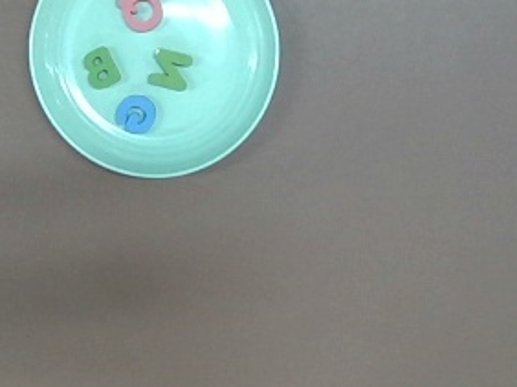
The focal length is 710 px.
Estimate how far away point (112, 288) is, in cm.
61.7
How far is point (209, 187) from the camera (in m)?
0.602
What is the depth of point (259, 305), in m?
0.615
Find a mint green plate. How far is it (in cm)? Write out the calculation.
Position in the image: (154, 88)
Opposite edges: (30, 51), (277, 51)
Apparent size = 277 - 30 = 247 px
Real size ≈ 19.6 cm
Depth = focal length · real size / apparent size = 710 · 19.6 / 247 = 56.3 cm
